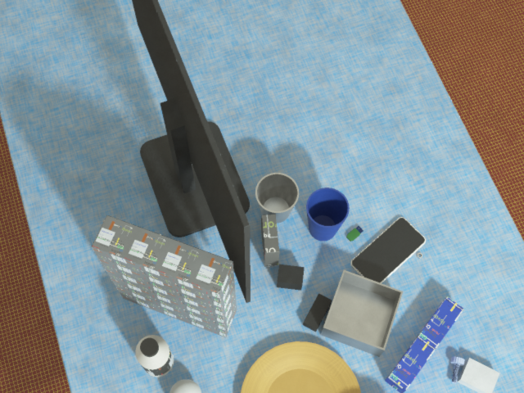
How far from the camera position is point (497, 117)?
2.332m

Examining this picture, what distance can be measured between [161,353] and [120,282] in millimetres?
140

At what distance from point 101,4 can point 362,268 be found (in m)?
0.819

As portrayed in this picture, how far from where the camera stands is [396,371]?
133.6 centimetres

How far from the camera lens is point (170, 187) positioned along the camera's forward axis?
1.502m

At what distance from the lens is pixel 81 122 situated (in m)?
1.567

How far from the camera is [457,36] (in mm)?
2444

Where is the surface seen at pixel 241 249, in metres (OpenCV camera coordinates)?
(-0.028, 0.074, 1.068)

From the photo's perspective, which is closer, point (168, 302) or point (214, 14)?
point (168, 302)

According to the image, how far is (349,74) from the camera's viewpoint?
1618mm

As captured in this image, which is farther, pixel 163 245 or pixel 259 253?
pixel 259 253

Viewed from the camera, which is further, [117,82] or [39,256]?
[117,82]

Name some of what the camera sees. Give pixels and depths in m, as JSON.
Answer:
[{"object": "monitor", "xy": [194, 150], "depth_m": 1.254}, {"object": "cup", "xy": [326, 213], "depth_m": 1.480}]

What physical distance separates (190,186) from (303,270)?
27.7cm

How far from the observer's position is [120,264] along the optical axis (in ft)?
3.871

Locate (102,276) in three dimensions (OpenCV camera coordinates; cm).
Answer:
(-30.3, 15.2, 144.1)

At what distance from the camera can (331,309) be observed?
1.359 metres

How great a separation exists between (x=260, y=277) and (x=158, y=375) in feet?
0.859
